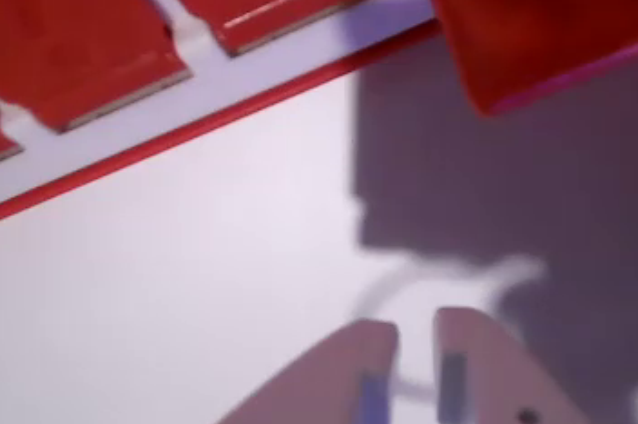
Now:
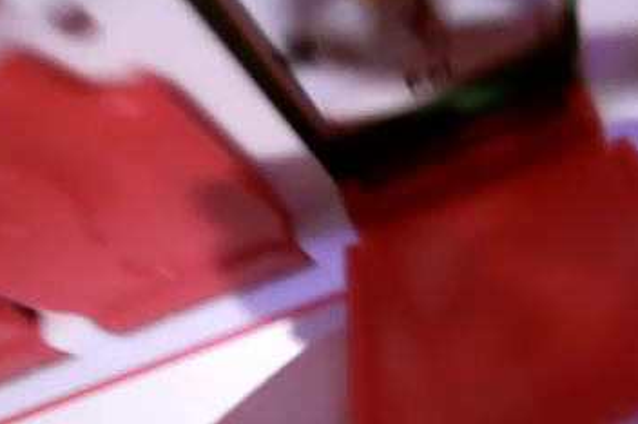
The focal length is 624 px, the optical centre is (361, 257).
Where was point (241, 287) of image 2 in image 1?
[334, 14]
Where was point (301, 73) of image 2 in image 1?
out of view
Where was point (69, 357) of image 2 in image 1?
[197, 81]
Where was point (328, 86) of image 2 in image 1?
out of view
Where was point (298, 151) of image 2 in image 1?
out of view
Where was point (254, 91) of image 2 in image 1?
out of view
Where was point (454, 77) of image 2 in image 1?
out of view
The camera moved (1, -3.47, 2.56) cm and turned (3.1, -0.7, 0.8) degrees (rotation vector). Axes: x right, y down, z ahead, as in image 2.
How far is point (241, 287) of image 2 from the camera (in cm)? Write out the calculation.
Same point in image 1: (334, 14)
Lens distortion: small
Corrected for the turn = (334, 14) rotated by (-3.1, 0.7, -0.8) degrees = (339, 53)
Disparity in y = 53 − 287 = -234 px
Pixels from centre = 53 − 257 = -204 px
Depth = (focal length × move down − pixels from centre × move ahead) ÷ disparity = (624 × (-3.47) − (-204) × 2.56) ÷ (-234) = (-2165.28 − (-522.24)) ÷ (-234) = -1643.04 ÷ (-234) = 7.0 cm
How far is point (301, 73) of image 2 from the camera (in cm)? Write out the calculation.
Same point in image 1: out of view, so can't triangulate
Depth ≈ 5.6 cm
